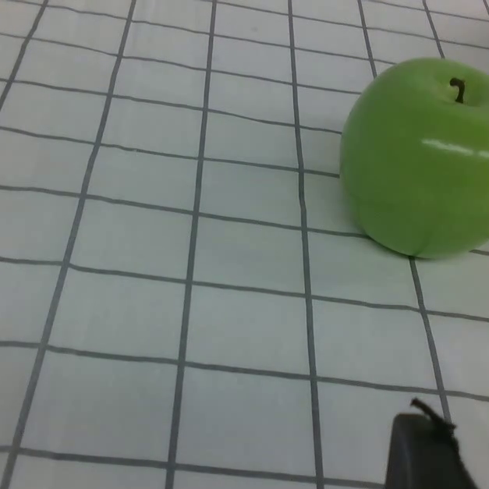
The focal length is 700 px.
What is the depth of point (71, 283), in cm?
26.8
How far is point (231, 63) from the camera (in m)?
0.40
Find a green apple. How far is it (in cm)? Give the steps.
Location: (441, 131)
Edge pixels: (398, 252), (475, 69)
Span in the image = sqrt((475 - 398)^2 + (252 - 69)^2) = 199 px
Actual span: about 7.8 cm
Depth = focal length * actual span / span in the image = 700 * 7.8 / 199 = 27.4 cm
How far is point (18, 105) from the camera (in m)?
0.34
